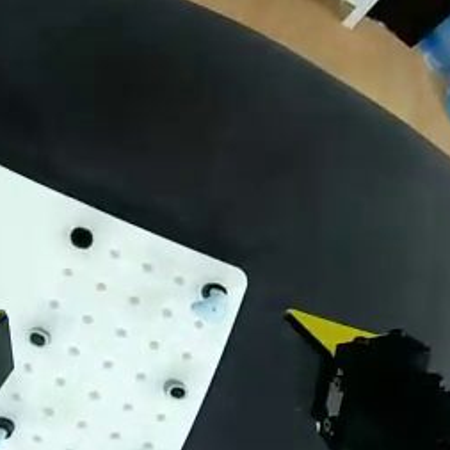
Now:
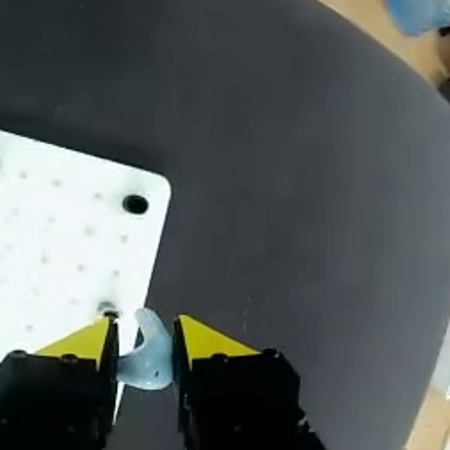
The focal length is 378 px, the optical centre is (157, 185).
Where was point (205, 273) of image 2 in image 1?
[269, 362]
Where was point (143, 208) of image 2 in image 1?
[220, 298]
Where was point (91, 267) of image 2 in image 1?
[163, 347]
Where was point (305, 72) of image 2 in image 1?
[373, 178]
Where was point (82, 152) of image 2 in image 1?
[170, 239]
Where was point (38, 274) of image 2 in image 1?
[113, 346]
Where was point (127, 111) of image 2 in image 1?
[213, 206]
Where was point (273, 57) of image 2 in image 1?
[345, 164]
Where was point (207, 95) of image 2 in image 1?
[286, 197]
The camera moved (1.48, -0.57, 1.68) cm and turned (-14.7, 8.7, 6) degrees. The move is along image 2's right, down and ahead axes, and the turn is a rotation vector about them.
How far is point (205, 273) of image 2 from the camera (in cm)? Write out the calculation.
Same point in image 1: (269, 362)
Lens distortion: too large to triangulate
Depth ≈ 21.9 cm
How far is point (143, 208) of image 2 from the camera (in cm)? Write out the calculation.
Same point in image 1: (220, 298)
Lens distortion: too large to triangulate
Depth ≈ 19.6 cm
